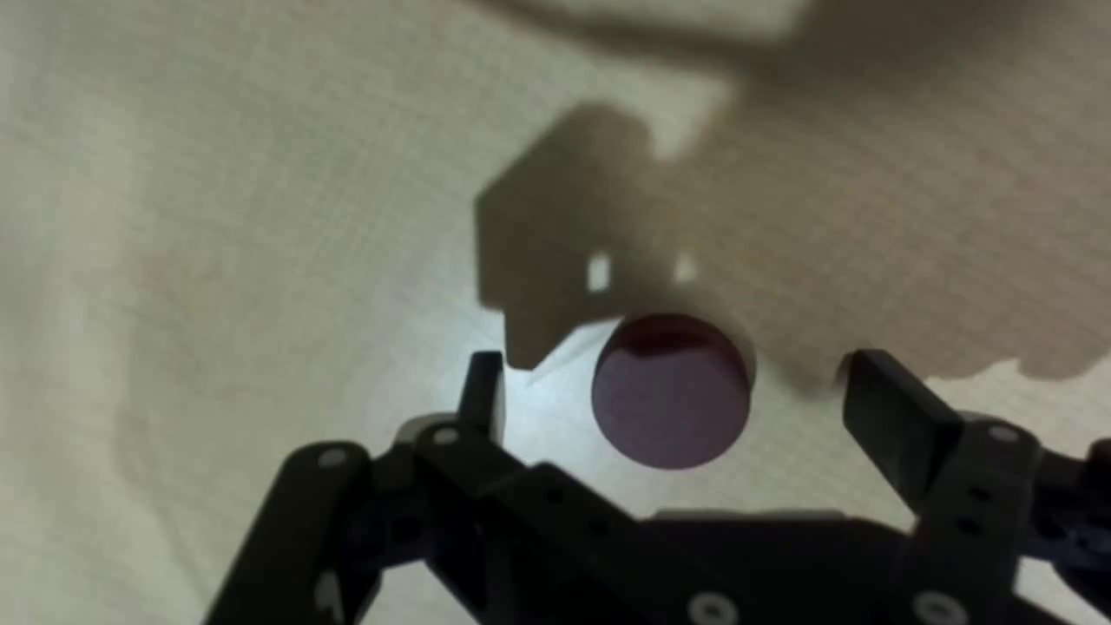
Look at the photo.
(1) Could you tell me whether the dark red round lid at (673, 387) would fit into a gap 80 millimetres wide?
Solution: yes
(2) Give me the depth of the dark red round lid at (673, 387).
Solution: 0.161 metres
